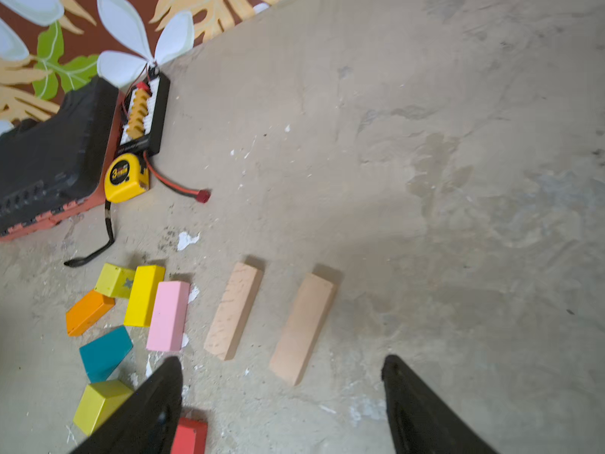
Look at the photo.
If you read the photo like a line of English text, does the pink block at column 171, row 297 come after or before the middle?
before
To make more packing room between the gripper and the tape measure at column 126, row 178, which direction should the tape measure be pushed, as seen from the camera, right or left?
left
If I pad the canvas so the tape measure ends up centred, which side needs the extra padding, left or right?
left
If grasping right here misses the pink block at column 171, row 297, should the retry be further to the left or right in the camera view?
left
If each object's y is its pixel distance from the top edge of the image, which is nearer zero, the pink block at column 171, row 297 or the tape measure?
the tape measure
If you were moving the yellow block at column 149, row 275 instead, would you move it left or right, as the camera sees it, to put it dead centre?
right
